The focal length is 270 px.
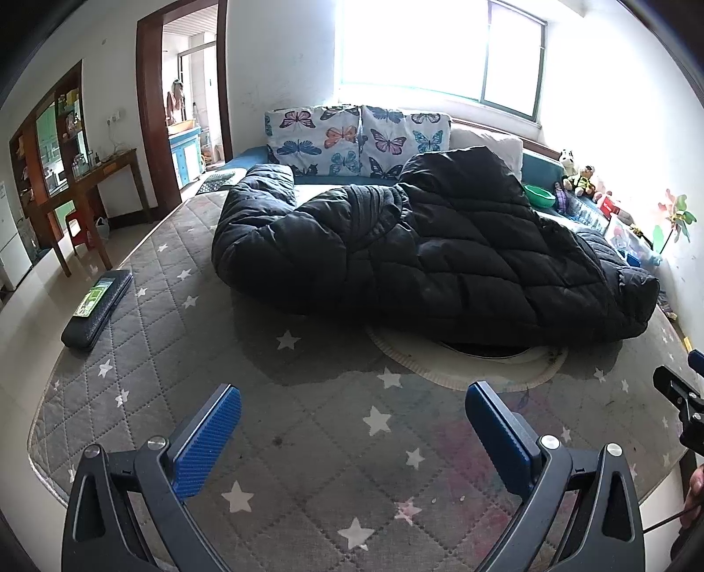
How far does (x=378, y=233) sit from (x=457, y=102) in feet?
10.854

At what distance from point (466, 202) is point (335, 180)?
72.27 inches

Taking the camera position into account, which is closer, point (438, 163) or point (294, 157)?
point (438, 163)

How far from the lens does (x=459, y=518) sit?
0.163 meters

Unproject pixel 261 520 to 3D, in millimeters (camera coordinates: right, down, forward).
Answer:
(-77, 178, 160)

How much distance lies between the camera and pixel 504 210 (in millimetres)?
302

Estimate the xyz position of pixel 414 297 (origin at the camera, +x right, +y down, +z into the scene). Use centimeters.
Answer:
(6.0, -0.9, 26.1)

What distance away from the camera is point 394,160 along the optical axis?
190.4 cm

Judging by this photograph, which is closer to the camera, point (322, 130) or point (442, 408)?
point (442, 408)

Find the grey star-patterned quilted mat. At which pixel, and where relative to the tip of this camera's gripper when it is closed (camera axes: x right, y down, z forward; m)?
(307, 440), offset (-0.042, 0.087, 0.088)

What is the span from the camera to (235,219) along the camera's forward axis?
0.948ft

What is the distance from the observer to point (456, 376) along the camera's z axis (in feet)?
0.888

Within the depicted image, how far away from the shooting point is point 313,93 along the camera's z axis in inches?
74.48

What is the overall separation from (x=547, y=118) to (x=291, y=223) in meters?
3.925

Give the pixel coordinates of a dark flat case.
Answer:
(97, 308)

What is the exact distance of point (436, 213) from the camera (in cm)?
30.3

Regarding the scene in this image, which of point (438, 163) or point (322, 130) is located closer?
point (438, 163)

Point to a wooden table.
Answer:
(88, 193)

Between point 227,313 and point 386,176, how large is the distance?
2010mm

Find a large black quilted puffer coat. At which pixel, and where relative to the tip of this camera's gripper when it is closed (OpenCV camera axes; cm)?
(431, 255), offset (8.4, -9.0, 14.4)

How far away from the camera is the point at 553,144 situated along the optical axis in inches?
83.67
